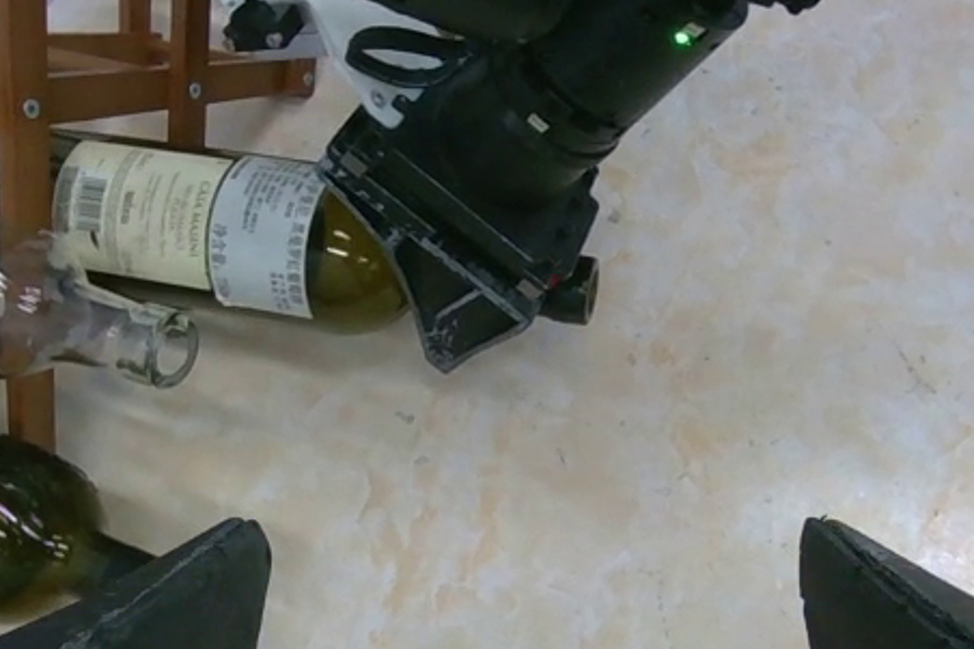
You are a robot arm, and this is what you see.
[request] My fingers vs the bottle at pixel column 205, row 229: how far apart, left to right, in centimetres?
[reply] left 13.8
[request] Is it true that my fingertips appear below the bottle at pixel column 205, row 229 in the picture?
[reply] yes
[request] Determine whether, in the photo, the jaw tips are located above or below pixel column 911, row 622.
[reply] above
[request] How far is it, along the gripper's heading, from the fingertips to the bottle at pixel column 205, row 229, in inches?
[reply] 9.3
